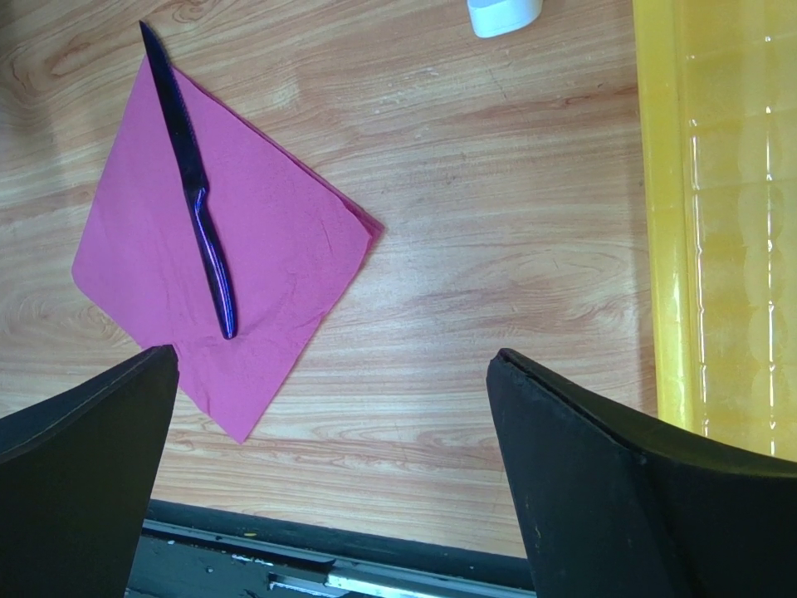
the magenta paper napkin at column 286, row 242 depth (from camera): 13.3 inches.
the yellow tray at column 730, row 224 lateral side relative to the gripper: Right.
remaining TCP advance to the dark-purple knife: 7.5 inches.
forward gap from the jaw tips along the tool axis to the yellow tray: 3.5 inches.
